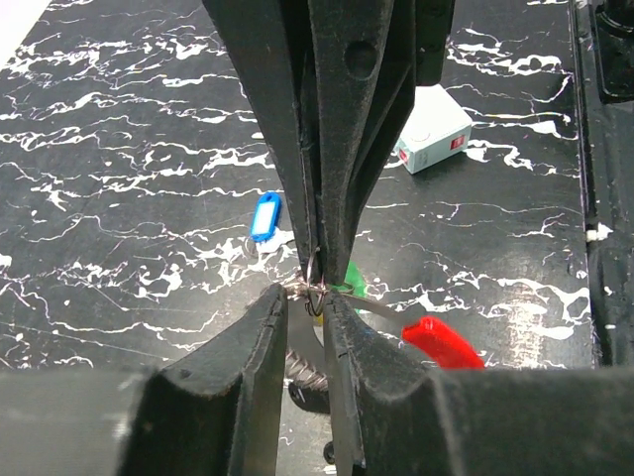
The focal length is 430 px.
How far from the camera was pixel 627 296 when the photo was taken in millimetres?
290

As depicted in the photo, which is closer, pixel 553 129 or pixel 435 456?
pixel 435 456

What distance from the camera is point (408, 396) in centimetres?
4.1

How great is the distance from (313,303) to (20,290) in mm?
365

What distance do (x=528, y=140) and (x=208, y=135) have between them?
300mm

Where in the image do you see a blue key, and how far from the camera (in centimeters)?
[265,217], 36.9 centimeters

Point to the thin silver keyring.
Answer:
(314, 288)

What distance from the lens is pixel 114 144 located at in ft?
1.510

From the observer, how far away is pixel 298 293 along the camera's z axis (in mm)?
150

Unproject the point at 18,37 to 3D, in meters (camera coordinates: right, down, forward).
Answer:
(-0.434, -0.292, 0.610)

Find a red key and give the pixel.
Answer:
(438, 342)

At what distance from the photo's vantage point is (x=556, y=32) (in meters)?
0.414

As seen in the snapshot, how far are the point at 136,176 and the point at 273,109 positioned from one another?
357mm

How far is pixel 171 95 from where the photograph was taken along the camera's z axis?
1.577 feet

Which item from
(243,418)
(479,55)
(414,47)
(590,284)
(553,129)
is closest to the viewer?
(243,418)

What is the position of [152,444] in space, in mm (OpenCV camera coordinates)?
(-16, 20, 40)

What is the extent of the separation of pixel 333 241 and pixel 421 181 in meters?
0.242

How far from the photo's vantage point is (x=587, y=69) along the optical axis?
38.5cm

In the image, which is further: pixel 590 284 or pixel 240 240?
pixel 240 240

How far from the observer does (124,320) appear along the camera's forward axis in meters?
0.352
